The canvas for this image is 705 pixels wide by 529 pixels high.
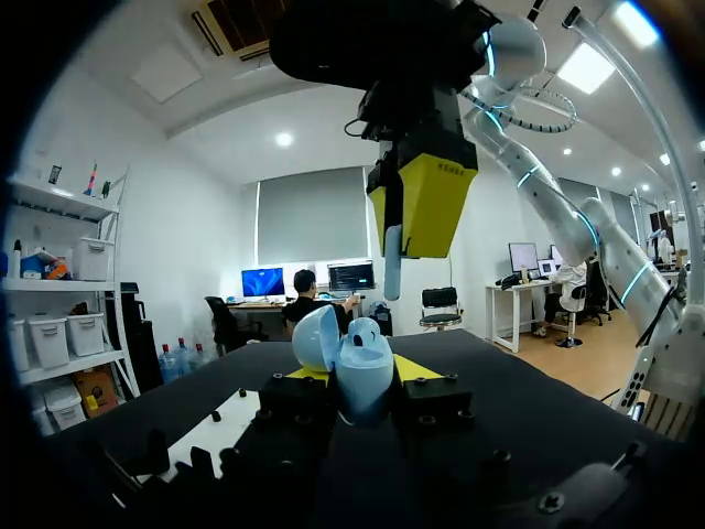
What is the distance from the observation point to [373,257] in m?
2.933

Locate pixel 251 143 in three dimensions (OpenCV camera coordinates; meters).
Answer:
(-1.225, -1.373, 2.061)

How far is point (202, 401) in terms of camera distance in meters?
0.253

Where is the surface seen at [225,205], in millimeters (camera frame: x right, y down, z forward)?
(-1860, -857, 2644)

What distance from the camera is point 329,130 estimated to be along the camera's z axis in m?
2.110

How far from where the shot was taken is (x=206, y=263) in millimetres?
2256

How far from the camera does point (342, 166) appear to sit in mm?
2977

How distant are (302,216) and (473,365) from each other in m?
2.973

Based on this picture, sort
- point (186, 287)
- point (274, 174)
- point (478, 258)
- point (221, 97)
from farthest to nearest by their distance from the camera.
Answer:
point (274, 174) > point (478, 258) > point (186, 287) > point (221, 97)

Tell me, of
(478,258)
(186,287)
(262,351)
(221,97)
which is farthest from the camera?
(478,258)

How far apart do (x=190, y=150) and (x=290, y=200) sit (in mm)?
1585

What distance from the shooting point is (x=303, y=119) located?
1847mm

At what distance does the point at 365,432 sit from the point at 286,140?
8.702 ft

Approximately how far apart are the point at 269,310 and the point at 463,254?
8.072 feet

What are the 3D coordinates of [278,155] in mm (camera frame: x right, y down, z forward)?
(-1033, -1370, 2437)

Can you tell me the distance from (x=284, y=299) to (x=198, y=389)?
2.540 metres

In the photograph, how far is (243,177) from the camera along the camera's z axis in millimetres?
2806

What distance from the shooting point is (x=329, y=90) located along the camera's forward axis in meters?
1.499

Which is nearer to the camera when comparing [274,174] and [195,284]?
[195,284]

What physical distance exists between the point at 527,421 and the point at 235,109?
95.52 inches

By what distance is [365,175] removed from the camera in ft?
9.940

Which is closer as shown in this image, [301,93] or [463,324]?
[301,93]

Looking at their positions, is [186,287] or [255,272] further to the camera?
[255,272]
